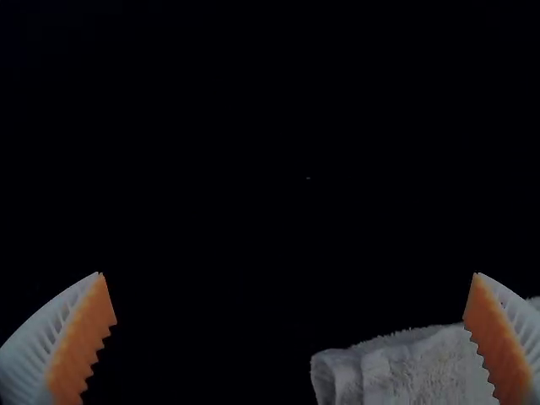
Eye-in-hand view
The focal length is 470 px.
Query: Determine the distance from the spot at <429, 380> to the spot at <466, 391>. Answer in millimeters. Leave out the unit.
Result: 20
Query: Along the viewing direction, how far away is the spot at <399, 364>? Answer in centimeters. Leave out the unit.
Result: 18.1
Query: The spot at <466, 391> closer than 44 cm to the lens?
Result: yes
